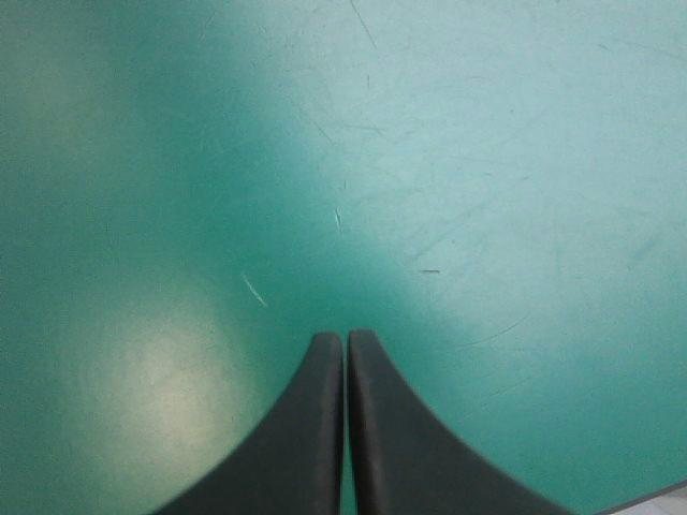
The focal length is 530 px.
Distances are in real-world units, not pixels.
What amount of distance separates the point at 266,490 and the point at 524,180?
0.220 m

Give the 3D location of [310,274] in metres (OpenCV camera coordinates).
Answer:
(-0.014, 0.021, 0.257)

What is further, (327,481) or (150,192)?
(150,192)

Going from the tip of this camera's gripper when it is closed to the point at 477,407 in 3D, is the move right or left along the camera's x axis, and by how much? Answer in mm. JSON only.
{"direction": "right", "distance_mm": 62}

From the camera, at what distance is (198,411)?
25.6cm

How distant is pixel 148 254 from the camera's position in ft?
0.866

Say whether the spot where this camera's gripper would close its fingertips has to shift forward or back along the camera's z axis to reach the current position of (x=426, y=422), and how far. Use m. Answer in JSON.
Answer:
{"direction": "back", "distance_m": 0.040}

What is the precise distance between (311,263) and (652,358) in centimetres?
16.1

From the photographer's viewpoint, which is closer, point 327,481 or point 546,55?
point 327,481

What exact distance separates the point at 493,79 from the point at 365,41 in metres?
0.065

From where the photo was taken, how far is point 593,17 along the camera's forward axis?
0.257 metres

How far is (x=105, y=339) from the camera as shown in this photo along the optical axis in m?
0.262

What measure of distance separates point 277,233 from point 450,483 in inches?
8.01

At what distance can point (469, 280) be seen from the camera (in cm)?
25.1

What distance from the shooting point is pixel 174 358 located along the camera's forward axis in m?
0.259

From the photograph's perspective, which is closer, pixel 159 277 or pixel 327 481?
pixel 327 481

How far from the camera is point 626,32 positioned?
255 millimetres

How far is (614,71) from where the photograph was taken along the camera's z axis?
25.4 centimetres

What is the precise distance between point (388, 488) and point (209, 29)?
25.7 cm

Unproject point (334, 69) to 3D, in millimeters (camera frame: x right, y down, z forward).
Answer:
(-2, -81, 265)

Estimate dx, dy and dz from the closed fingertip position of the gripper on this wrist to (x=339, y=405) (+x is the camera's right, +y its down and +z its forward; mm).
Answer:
(-1, 0, -25)

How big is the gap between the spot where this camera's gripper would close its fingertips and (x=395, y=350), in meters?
0.136

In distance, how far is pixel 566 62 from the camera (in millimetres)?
256

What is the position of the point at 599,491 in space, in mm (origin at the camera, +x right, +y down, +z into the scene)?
(116, 117, 239)

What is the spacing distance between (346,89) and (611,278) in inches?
6.05
